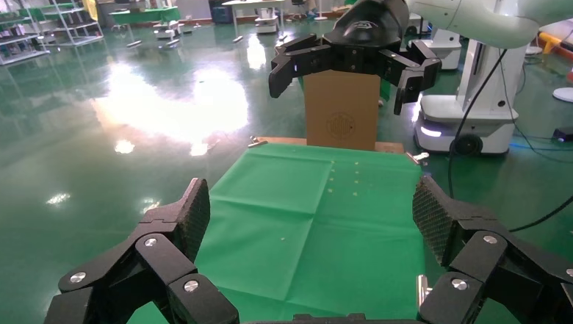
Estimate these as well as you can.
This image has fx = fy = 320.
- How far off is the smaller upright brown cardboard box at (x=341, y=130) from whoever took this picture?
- 175.9cm
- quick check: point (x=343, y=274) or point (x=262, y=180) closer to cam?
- Point (x=343, y=274)
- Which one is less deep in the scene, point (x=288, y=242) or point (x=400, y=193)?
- Point (x=288, y=242)
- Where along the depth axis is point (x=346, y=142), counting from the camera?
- 179.9cm
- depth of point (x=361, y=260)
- 70.2cm
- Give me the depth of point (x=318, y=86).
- 164.0cm
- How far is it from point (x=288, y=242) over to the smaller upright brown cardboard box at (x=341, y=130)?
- 111.3cm
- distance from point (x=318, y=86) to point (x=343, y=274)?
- 115.3cm
